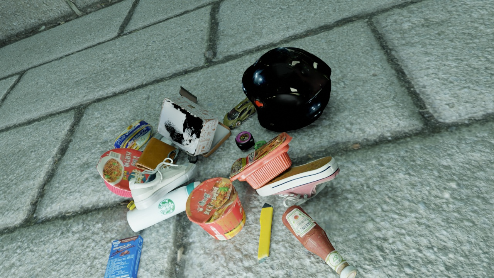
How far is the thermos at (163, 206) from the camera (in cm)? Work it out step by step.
Opposite edges: (126, 217), (200, 183)
True size parallel to the image plane ≈ 22.9 cm
Size in the image = √((200 - 126)² + (217 - 183)²) = 81 px
Focal length ≈ 350 px
Distance = focal length · true size / size in the image = 350 · 22.9 / 81 = 99.0 cm
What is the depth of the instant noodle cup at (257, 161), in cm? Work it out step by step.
Opposite edges: (229, 175), (291, 138)
True size parallel to the image plane ≈ 18.9 cm
Size in the image = √((291 - 229)² + (175 - 138)²) = 72 px
Distance = focal length · true size / size in the image = 350 · 18.9 / 72 = 91.9 cm
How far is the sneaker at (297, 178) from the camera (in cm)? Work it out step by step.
Opposite edges: (269, 195), (330, 156)
True size parallel to the image plane ≈ 18.1 cm
Size in the image = √((330 - 269)² + (195 - 156)²) = 72 px
Distance = focal length · true size / size in the image = 350 · 18.1 / 72 = 88.0 cm
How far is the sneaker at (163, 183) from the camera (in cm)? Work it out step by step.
Opposite edges: (134, 202), (196, 164)
True size parallel to the image plane ≈ 20.7 cm
Size in the image = √((196 - 134)² + (202 - 164)²) = 73 px
Distance = focal length · true size / size in the image = 350 · 20.7 / 73 = 99.2 cm
